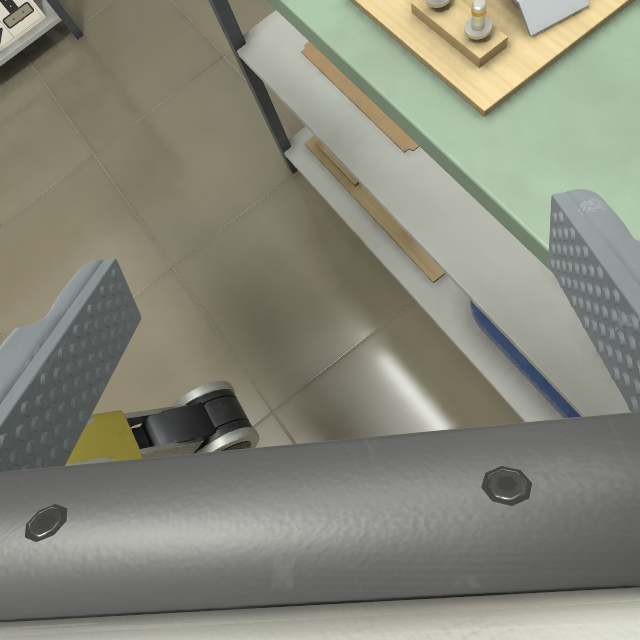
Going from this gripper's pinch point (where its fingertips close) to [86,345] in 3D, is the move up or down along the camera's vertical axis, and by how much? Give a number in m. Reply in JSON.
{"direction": "down", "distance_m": 0.021}

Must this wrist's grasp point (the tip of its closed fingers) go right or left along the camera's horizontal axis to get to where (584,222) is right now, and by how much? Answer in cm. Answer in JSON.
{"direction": "right", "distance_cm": 5.4}

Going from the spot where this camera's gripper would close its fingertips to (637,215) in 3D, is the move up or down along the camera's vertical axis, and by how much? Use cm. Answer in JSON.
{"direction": "up", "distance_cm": 6.2}

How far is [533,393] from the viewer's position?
1.065 metres

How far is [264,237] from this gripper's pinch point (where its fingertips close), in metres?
1.267

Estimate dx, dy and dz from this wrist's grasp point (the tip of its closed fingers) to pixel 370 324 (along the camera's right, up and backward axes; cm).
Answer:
(10.9, -2.5, -111.8)

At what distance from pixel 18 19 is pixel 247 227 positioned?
961 millimetres

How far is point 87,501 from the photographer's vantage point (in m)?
0.067

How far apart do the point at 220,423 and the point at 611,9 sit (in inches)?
23.94

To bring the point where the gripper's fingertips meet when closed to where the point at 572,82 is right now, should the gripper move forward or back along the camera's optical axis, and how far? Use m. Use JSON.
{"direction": "forward", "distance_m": 0.323}

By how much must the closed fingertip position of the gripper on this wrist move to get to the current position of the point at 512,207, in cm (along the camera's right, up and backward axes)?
(14.8, 7.2, -29.9)

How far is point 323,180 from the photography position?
51.47 inches

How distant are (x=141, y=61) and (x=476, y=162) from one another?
58.94 inches

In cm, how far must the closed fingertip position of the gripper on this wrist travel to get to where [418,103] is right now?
39.7

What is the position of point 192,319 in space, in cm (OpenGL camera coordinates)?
(-30.2, 0.1, -136.9)

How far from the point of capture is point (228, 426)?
759 millimetres

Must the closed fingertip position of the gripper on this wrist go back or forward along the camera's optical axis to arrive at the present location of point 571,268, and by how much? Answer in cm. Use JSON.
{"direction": "back", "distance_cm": 2.3}

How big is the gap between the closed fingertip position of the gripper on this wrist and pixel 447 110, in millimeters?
391

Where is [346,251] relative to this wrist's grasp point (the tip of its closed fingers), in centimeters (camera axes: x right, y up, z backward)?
(5.9, 14.3, -118.7)

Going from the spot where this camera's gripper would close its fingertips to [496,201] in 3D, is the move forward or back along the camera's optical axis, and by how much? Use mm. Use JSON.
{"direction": "forward", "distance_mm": 305}
